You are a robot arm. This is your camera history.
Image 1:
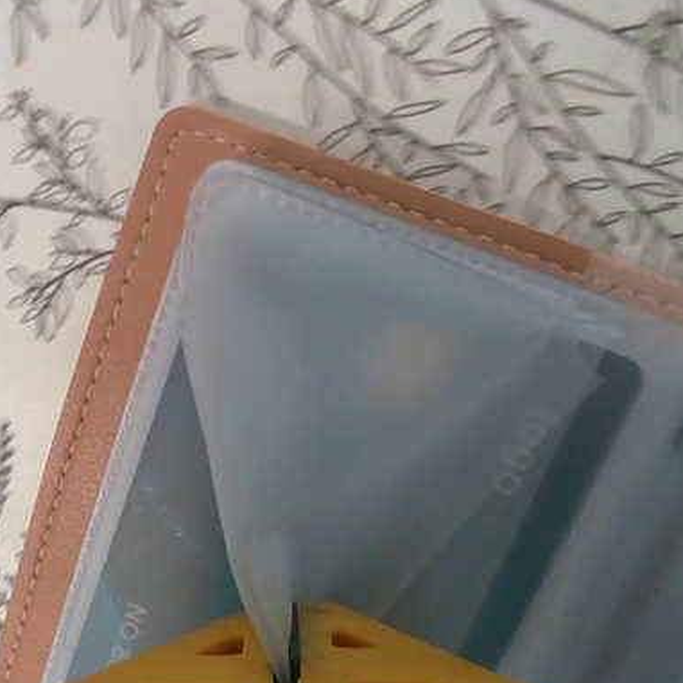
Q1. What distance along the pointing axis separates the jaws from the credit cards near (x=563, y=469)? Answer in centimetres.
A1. 0.9cm

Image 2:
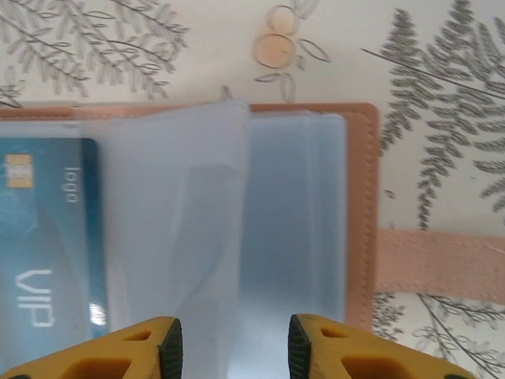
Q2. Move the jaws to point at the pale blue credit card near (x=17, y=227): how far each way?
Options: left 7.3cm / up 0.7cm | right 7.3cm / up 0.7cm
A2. left 7.3cm / up 0.7cm

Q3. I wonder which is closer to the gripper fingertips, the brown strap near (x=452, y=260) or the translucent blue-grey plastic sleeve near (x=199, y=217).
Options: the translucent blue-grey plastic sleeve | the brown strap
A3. the translucent blue-grey plastic sleeve

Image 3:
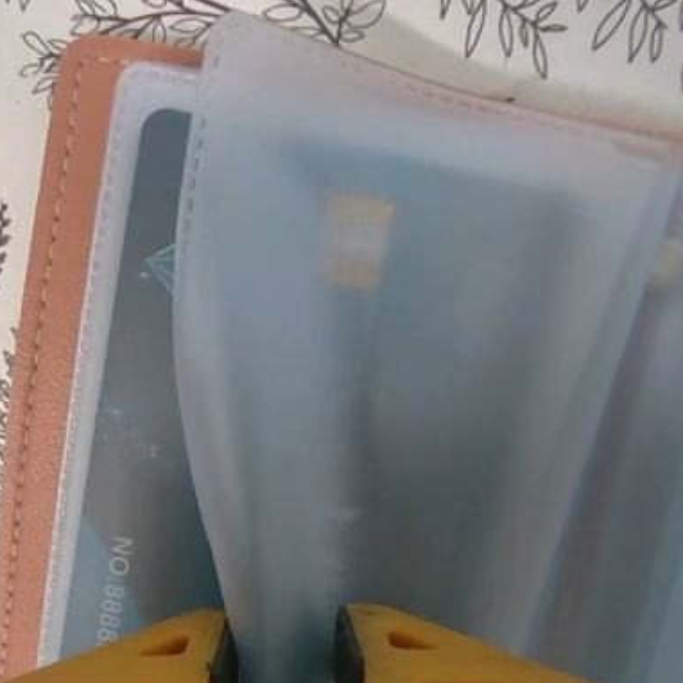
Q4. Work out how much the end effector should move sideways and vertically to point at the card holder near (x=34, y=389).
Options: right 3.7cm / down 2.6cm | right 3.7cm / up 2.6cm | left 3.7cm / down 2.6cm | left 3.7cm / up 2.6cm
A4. left 3.7cm / up 2.6cm

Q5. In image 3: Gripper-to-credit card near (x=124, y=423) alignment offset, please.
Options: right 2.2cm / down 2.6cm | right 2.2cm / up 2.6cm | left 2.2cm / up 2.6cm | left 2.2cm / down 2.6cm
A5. left 2.2cm / up 2.6cm

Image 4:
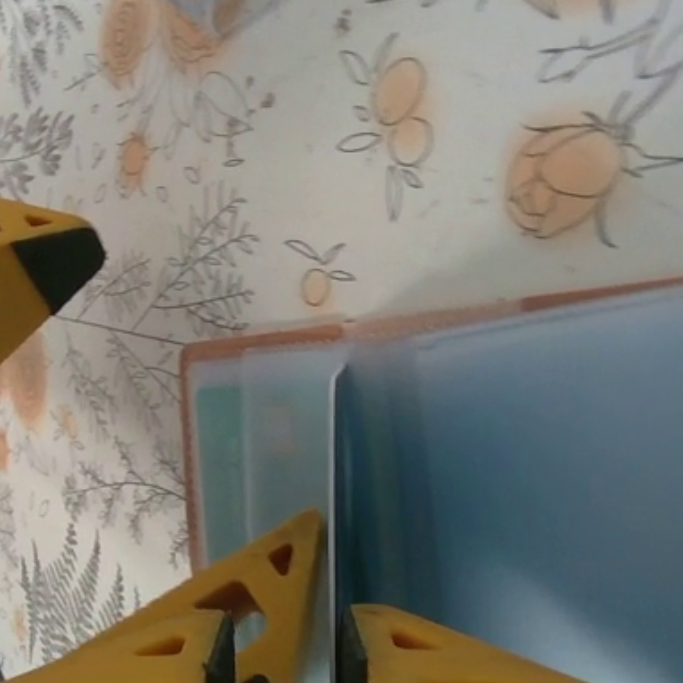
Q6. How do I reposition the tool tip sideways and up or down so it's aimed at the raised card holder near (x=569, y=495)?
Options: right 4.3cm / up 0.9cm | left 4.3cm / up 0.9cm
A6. right 4.3cm / up 0.9cm

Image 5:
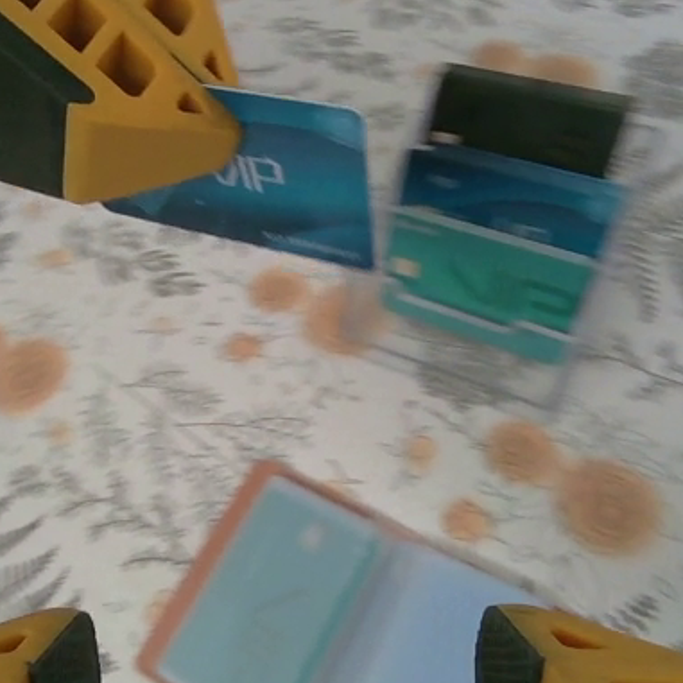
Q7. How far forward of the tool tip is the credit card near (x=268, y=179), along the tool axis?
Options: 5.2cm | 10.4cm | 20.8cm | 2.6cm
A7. 10.4cm

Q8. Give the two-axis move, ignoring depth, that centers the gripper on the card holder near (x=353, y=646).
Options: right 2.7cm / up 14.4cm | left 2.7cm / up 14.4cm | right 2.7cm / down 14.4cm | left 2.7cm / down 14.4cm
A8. right 2.7cm / down 14.4cm

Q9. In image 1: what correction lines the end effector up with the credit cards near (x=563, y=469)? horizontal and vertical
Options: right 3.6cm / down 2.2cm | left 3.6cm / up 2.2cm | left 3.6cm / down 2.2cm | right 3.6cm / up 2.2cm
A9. right 3.6cm / up 2.2cm

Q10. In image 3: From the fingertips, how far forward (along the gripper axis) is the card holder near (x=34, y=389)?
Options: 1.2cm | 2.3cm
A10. 2.3cm

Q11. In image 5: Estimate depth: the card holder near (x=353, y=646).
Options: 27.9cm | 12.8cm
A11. 27.9cm

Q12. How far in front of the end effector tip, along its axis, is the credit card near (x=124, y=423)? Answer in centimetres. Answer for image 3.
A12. 1.4cm

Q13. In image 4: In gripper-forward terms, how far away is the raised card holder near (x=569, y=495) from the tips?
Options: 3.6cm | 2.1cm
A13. 2.1cm

